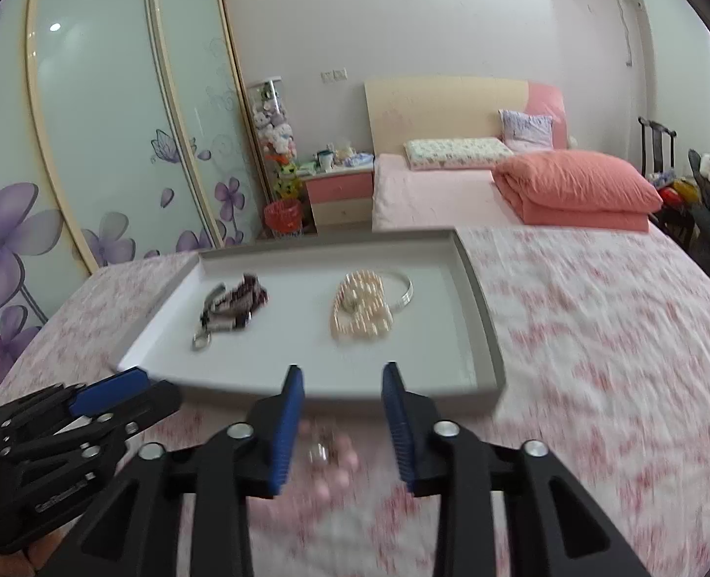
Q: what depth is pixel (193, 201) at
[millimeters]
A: Its depth is about 1412 mm.
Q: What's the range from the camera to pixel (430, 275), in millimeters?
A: Its depth is about 302 mm.
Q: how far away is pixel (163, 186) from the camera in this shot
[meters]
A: Roughly 1.174 m from the viewpoint.
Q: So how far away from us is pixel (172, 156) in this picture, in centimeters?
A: Roughly 120.9 cm.
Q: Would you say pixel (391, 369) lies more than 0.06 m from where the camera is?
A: yes
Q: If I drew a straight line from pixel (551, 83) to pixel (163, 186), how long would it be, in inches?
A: Estimated: 102.8 in.
